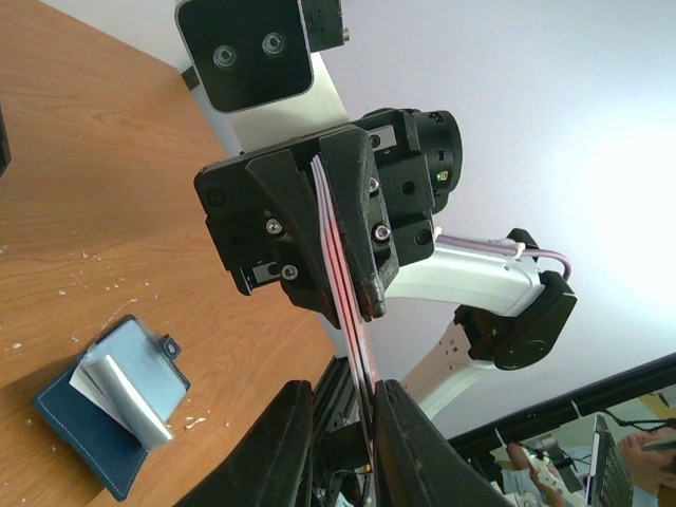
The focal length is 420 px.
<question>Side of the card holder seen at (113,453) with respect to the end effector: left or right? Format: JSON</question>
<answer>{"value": "left"}</answer>
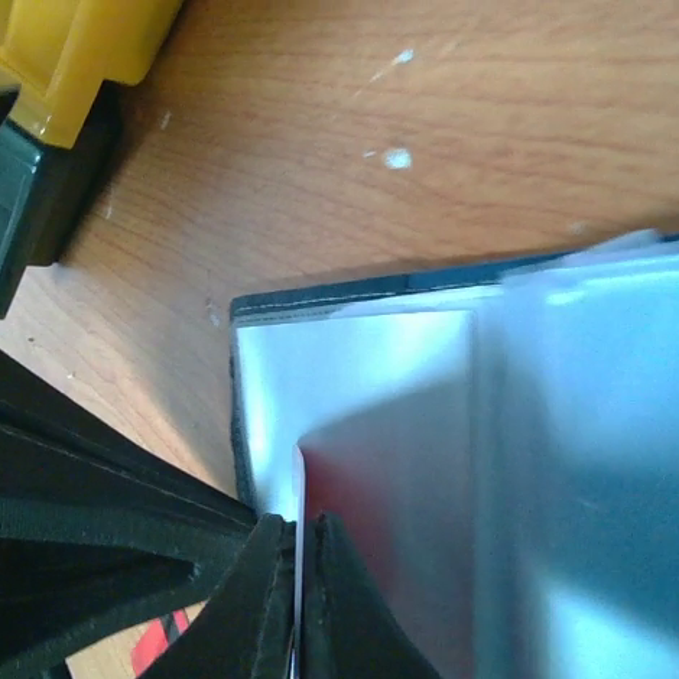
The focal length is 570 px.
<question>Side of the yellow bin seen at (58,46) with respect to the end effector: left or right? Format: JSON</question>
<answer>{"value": "left"}</answer>
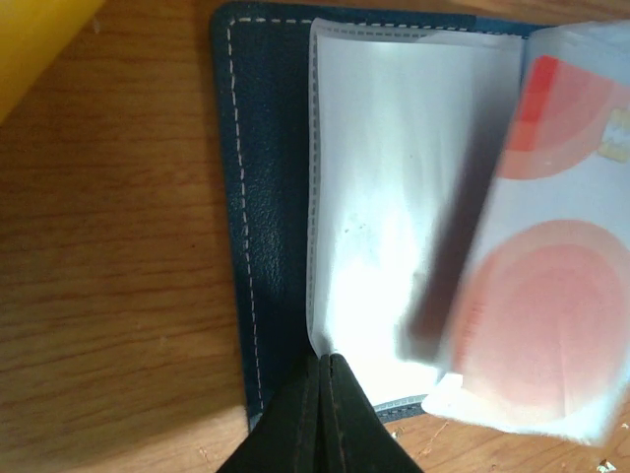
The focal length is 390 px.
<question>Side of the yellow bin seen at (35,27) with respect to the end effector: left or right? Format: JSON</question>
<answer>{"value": "left"}</answer>
